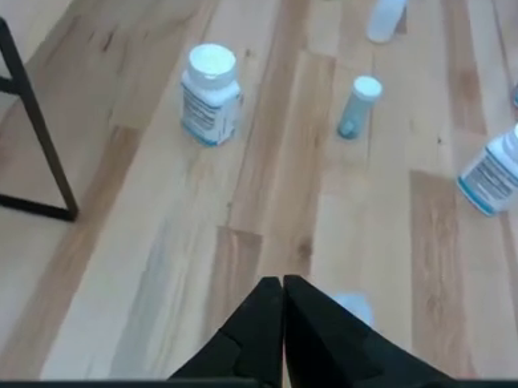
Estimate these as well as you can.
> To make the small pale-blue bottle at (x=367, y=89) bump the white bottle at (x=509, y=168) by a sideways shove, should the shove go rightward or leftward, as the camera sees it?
rightward
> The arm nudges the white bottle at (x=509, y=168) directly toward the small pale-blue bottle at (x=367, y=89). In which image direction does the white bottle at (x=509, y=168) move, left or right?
left
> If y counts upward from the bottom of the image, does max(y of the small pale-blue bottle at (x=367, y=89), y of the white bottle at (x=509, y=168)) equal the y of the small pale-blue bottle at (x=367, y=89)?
yes
